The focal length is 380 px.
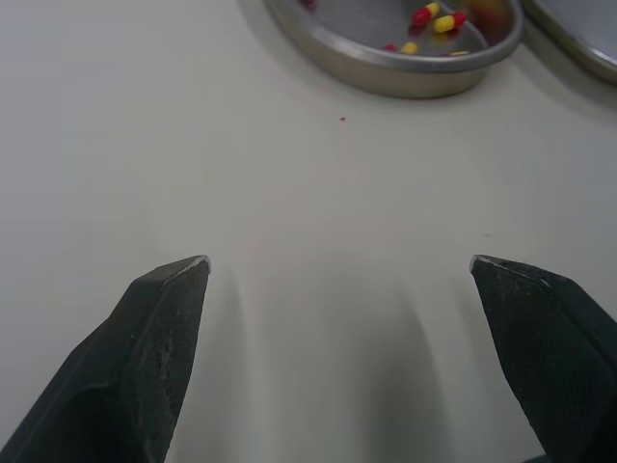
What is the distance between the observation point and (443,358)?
0.118 m

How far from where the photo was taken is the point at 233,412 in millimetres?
105

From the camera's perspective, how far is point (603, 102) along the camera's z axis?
0.609 feet

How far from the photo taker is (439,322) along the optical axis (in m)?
0.124

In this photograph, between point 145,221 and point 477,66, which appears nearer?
point 145,221

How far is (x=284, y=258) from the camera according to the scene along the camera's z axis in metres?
0.130

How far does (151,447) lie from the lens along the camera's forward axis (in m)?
0.063

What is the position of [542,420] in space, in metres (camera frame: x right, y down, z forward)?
(0.044, 0.036, 0.072)

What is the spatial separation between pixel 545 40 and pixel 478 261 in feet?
0.546

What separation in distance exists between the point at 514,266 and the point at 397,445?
0.193 ft

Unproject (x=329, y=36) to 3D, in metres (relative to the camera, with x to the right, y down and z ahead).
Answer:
(0.007, -0.080, 0.154)

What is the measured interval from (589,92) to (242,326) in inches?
7.90

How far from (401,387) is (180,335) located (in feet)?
0.223

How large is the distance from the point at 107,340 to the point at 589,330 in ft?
0.263

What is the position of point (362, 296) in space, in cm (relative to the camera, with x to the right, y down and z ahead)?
(1.6, 2.1, 12.6)

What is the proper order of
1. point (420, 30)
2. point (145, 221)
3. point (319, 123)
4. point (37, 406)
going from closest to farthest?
point (37, 406) → point (145, 221) → point (319, 123) → point (420, 30)

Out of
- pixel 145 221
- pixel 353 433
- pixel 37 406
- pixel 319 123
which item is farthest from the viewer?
pixel 319 123

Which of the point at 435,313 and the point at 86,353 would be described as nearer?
the point at 86,353

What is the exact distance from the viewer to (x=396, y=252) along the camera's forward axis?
0.135 meters

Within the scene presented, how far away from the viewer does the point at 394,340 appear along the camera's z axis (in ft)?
0.393

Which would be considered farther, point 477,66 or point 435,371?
point 477,66

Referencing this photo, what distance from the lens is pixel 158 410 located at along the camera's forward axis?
0.067 m

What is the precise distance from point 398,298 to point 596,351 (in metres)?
0.068
